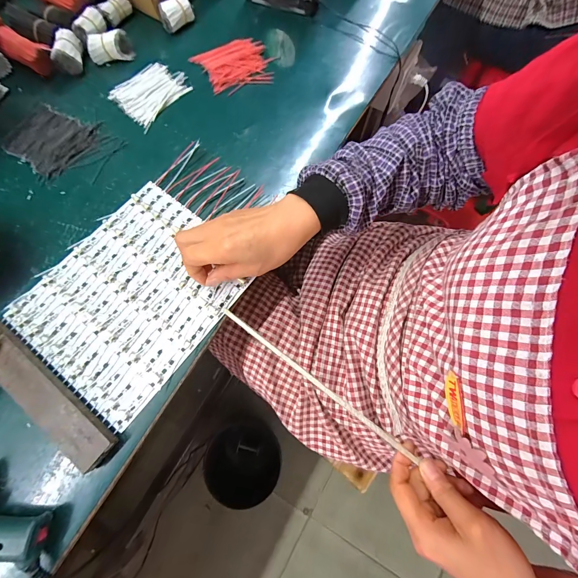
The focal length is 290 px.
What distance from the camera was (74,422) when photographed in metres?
0.278

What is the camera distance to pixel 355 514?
34.81 inches

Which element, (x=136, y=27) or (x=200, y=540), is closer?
(x=136, y=27)

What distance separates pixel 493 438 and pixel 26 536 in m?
0.381

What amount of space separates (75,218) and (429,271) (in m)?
0.429

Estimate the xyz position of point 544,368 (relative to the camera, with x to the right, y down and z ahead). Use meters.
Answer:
(0.143, 0.045, 0.160)

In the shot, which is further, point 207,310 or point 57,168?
point 57,168

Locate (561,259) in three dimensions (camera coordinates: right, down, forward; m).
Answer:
(0.151, -0.016, 0.159)

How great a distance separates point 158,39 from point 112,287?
16.43 inches

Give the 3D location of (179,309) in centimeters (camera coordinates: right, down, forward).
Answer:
(-12.6, 2.3, 32.8)

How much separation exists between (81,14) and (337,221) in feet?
1.657

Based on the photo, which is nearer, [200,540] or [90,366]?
[90,366]

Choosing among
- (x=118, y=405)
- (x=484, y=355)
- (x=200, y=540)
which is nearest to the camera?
(x=484, y=355)

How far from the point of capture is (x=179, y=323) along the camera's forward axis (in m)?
0.324

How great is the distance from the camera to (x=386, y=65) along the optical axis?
1.468 ft

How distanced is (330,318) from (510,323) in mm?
225

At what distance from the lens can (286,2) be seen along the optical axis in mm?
465

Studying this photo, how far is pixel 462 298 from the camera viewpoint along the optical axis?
0.692 feet

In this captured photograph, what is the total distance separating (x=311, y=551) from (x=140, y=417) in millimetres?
877

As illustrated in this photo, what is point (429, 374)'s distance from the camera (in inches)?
10.13

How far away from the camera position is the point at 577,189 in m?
0.160

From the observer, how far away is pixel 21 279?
340 mm

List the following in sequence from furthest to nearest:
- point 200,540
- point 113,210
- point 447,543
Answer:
1. point 200,540
2. point 113,210
3. point 447,543
